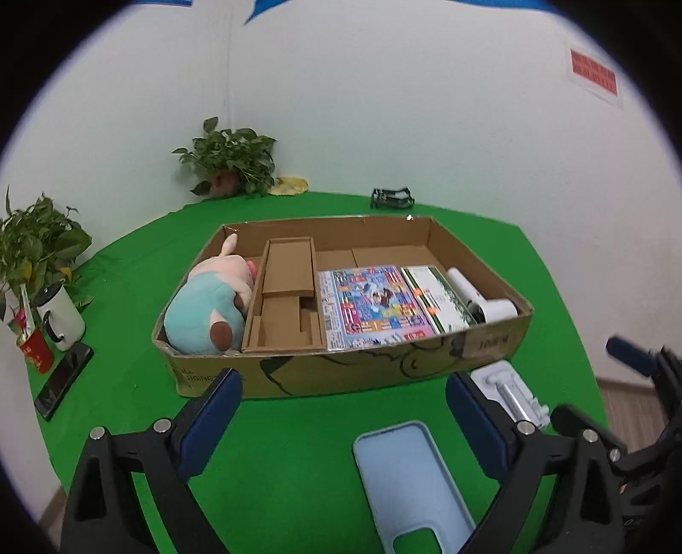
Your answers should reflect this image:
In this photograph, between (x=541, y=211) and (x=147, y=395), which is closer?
(x=147, y=395)

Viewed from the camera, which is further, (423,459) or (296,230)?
(296,230)

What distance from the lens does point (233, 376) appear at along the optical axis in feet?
0.321

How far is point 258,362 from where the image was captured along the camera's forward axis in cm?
21.8

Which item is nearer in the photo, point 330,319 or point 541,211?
point 330,319

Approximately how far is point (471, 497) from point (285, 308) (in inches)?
11.74

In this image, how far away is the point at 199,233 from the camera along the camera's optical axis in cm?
67.8

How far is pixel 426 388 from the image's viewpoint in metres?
0.267

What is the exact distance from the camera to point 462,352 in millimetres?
256

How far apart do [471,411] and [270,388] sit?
20.8 cm

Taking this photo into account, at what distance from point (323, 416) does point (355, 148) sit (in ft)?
3.322

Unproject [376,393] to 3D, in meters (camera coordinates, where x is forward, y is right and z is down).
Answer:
(0.264, 0.036, 0.108)

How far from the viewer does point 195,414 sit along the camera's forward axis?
6.9 cm

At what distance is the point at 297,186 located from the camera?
43.07 inches

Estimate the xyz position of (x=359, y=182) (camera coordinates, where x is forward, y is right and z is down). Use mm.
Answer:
(1030, 74, -464)

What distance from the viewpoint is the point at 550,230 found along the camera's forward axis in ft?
2.548

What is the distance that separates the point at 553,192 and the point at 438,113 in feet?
1.761

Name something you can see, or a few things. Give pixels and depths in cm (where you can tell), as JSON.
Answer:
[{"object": "red cup", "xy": [36, 350]}, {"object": "colourful book", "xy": [371, 305], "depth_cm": 33.0}, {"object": "white folding phone stand", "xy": [512, 392], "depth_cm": 22.4}, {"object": "light blue phone case", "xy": [409, 482], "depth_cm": 17.9}, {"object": "black clip", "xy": [392, 198], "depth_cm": 89.4}, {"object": "cardboard insert", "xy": [286, 298], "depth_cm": 33.9}]
